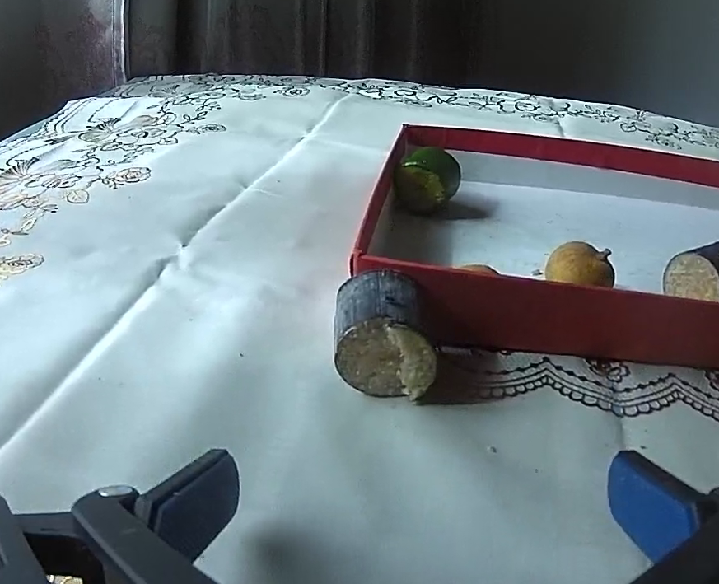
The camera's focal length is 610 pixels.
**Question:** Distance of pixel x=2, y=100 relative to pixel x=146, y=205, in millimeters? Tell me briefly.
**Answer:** The Euclidean distance from pixel x=146, y=205 to pixel x=2, y=100 measures 576 mm.

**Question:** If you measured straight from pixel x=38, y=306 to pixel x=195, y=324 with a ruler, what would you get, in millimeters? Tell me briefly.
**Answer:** The real-world distance between pixel x=38, y=306 and pixel x=195, y=324 is approximately 81 mm.

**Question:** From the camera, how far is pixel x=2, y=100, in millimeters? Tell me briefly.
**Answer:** The distance between the lens and pixel x=2, y=100 is 728 mm.

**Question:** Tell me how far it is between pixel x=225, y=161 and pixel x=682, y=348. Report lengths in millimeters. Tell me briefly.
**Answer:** The segment joining pixel x=225, y=161 and pixel x=682, y=348 has a length of 318 mm.

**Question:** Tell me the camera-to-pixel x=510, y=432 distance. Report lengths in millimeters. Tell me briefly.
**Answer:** From the viewpoint of this photo, pixel x=510, y=432 is 197 mm away.

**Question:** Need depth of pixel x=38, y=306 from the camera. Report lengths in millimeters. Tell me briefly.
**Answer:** The range from the camera to pixel x=38, y=306 is 255 mm.

